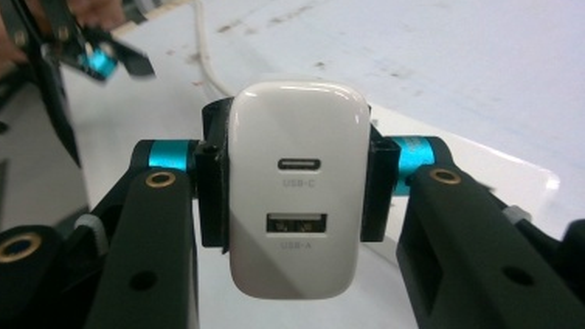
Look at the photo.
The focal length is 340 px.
i need the depth for the adapter
Roughly 8.3 centimetres
how wide the adapter is?
Roughly 3.4 centimetres
length the adapter please
Roughly 5.8 centimetres
